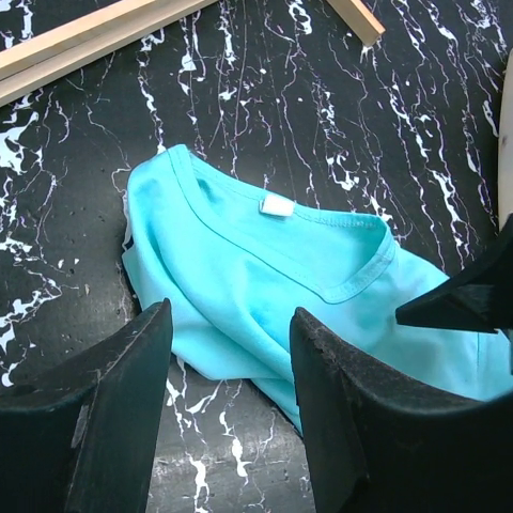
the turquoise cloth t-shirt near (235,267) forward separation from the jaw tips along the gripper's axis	4.0 inches
